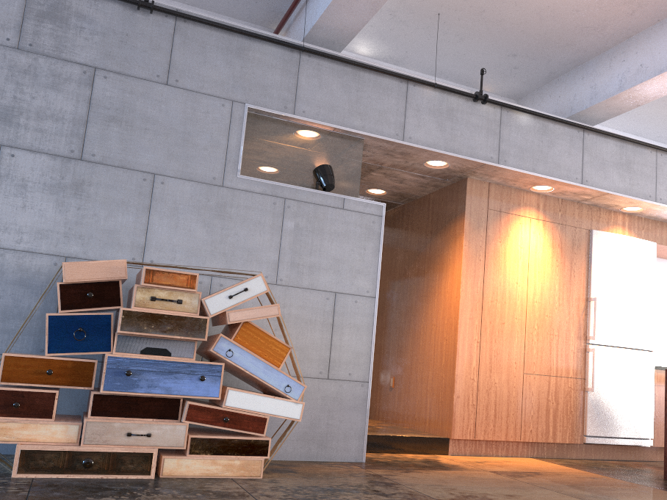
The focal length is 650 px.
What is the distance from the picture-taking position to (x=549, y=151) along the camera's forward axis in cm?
628

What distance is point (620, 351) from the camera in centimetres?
682

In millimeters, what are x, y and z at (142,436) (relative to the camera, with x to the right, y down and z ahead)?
(-1131, 1106, 3881)

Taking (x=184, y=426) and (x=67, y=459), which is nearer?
(x=67, y=459)

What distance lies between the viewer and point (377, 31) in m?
6.34

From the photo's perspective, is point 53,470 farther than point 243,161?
No

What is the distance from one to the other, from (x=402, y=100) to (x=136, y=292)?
2965 millimetres

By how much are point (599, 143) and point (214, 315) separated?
448 cm

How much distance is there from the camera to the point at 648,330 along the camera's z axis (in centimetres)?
703

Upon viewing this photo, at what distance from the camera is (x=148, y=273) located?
400 centimetres

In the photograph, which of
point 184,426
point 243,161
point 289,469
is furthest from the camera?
point 243,161

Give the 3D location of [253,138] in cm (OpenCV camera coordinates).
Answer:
(-65, -90, 531)

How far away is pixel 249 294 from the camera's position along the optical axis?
166 inches

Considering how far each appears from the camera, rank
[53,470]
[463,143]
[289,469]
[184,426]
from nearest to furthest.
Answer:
[53,470] < [184,426] < [289,469] < [463,143]

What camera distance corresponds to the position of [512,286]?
650cm

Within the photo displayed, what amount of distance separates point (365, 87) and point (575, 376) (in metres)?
3.67

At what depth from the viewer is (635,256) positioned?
7074 millimetres

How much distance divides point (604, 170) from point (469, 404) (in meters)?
2.73

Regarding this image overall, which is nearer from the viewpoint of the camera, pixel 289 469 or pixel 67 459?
pixel 67 459

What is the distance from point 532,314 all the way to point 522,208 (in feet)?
3.60

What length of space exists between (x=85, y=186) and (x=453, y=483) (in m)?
3.32

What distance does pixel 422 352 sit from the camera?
6.79 m

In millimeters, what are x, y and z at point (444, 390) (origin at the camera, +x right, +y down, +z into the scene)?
(1080, 1377, 6264)
